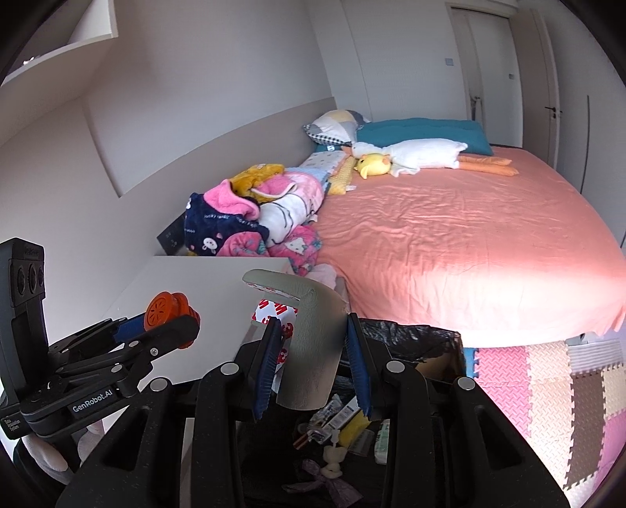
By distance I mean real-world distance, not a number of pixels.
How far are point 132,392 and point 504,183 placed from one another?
1530 mm

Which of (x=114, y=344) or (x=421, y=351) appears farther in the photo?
(x=421, y=351)

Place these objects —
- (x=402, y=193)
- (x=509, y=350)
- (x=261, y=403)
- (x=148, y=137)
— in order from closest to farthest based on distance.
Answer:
(x=261, y=403) → (x=148, y=137) → (x=509, y=350) → (x=402, y=193)

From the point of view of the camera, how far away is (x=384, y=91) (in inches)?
81.88

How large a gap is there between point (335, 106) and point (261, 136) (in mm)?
1721

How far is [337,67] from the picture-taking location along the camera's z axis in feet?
6.559

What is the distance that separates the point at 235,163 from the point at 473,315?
1162 millimetres

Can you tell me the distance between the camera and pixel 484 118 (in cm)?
251.9

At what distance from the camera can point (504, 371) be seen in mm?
709

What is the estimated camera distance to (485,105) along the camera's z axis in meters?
2.370

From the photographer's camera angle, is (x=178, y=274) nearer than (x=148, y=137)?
Yes

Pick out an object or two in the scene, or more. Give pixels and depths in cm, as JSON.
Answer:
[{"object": "lid", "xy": [166, 309], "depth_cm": 14.1}, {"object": "grey foam corner guard", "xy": [313, 344], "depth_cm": 9.6}, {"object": "bin", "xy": [430, 336], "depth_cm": 34.1}]

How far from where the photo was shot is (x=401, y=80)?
6.337 feet

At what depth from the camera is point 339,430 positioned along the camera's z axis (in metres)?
0.411

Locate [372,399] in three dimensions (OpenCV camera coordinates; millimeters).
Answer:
(18, 42, 64)

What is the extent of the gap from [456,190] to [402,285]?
659mm

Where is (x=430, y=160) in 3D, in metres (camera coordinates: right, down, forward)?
(0.700, -0.622, 1.231)

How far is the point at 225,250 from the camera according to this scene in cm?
60.2
